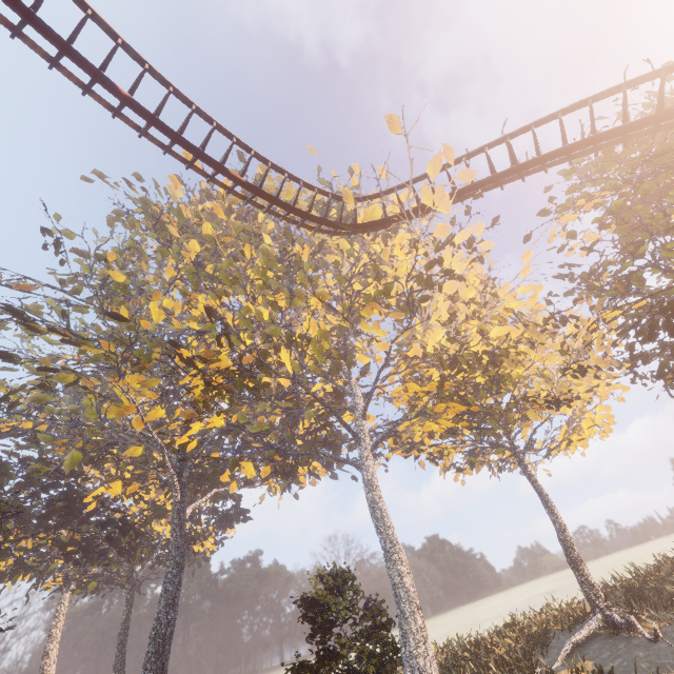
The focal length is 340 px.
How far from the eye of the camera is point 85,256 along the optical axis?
18.8m

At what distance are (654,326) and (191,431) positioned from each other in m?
23.1

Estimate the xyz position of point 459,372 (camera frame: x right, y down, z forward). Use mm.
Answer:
(6513, 1873, 17891)

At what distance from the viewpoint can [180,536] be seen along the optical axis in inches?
803

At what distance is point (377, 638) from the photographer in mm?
13836

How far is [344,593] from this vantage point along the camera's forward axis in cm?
1472

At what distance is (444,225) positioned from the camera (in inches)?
648

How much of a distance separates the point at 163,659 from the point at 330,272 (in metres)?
24.6

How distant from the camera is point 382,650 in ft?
45.0

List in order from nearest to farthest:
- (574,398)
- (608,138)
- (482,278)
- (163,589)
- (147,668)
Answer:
(608,138), (147,668), (163,589), (574,398), (482,278)

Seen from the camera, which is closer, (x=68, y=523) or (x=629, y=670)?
(x=629, y=670)

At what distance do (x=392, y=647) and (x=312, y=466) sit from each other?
17.2m

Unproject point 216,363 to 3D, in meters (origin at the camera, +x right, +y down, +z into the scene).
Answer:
(-6.49, 1.45, 18.14)

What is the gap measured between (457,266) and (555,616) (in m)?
20.2

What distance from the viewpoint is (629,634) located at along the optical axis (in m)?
14.8

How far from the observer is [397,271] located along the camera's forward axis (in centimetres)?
1766

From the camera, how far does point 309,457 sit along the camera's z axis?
2688 cm

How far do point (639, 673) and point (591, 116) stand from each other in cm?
2024

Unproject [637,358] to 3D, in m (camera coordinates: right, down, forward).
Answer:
(13.94, 1.00, 15.62)

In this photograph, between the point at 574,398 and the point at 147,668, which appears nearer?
the point at 147,668

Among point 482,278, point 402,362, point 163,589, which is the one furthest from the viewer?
point 402,362

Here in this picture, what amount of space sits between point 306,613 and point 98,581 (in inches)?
1244

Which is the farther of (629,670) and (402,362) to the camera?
(402,362)
